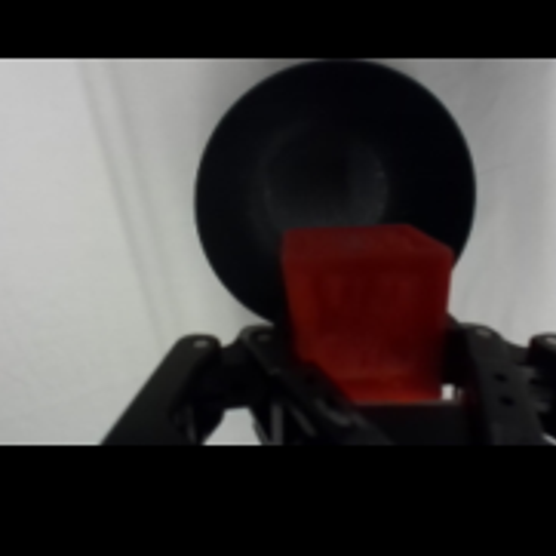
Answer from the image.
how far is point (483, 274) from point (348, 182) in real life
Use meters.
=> 0.139 m
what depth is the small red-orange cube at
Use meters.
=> 0.124 m
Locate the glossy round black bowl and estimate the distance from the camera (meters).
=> (336, 185), 0.277 m
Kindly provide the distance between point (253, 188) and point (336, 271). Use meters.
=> 0.170 m
